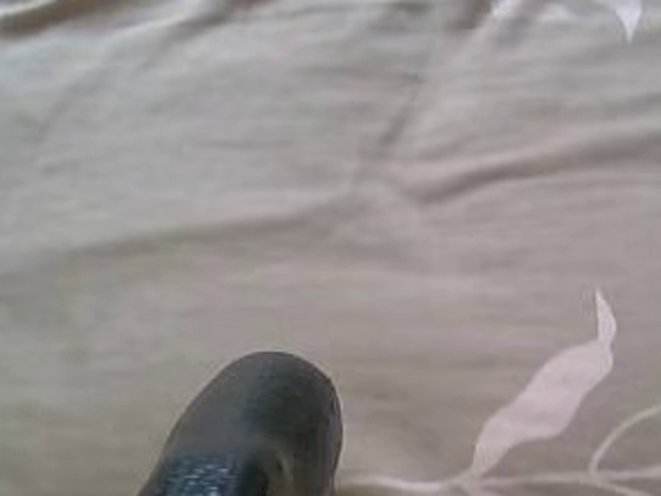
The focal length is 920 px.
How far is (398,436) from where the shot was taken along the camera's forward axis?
0.29m

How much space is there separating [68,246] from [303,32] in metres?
0.13

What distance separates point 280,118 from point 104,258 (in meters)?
0.09

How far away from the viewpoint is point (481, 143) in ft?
1.15

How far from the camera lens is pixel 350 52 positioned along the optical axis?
39.3 centimetres

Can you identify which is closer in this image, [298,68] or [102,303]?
[102,303]

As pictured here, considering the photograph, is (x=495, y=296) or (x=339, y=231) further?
(x=339, y=231)

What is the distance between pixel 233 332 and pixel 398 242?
6.7 cm

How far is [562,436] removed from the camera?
0.27 meters

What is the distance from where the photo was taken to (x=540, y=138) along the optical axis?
0.34 metres

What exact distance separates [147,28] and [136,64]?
21 mm

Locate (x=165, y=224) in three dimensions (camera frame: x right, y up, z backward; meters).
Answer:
(-0.062, 0.008, -0.371)

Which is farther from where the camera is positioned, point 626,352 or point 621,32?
point 621,32

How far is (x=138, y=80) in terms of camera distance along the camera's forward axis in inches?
16.56

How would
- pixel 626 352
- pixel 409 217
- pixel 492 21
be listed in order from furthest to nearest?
pixel 492 21, pixel 409 217, pixel 626 352

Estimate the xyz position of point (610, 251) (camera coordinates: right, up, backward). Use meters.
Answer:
(0.096, -0.001, -0.305)

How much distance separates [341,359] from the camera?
0.31m

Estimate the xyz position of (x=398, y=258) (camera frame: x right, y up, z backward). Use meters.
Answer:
(0.025, -0.004, -0.331)

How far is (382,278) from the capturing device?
0.33m

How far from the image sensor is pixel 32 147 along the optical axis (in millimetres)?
417

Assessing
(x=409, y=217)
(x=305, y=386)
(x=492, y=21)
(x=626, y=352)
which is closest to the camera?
(x=305, y=386)

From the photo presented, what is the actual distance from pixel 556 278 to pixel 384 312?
0.199 feet

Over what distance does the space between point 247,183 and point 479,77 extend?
0.329ft
